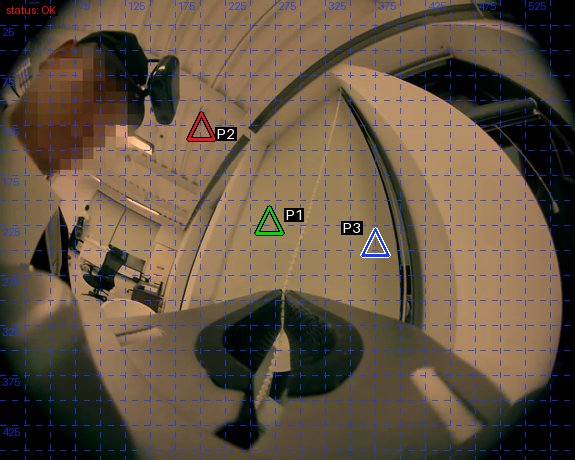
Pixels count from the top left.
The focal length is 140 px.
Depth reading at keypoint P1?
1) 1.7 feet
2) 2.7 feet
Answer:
1
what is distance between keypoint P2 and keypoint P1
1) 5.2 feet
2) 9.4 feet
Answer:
1
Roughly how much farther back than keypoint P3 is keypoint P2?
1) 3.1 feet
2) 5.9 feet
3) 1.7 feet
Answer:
1
